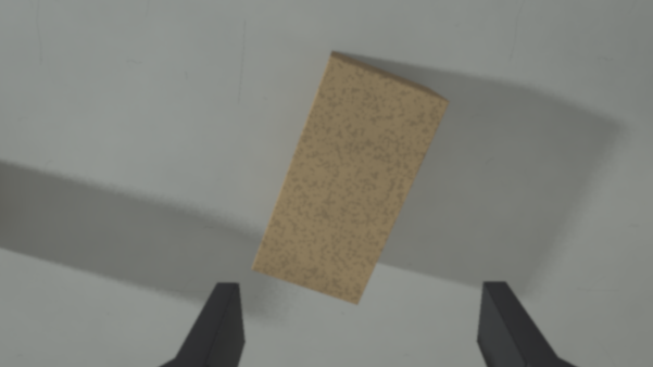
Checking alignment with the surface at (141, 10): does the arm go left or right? left
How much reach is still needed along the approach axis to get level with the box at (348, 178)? 100 mm
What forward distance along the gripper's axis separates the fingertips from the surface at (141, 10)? 158 mm
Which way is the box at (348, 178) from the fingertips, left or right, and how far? 3 mm to the left
